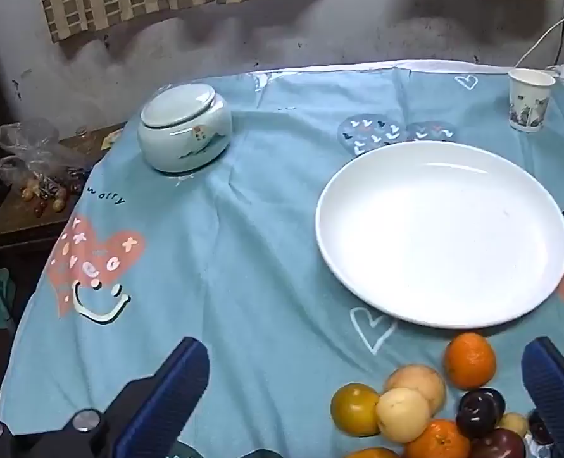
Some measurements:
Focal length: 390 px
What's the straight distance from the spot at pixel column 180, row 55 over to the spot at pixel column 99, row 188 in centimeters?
78.9

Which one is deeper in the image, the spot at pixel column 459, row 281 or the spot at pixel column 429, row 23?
spot at pixel column 429, row 23

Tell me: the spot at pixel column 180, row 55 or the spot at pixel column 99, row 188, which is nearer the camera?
spot at pixel column 99, row 188

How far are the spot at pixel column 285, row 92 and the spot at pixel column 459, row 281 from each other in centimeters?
43.8

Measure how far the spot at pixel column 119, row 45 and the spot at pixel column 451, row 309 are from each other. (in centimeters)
124.4

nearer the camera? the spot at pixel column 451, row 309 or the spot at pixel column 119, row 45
spot at pixel column 451, row 309

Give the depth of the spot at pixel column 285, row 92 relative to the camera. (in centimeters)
62.7

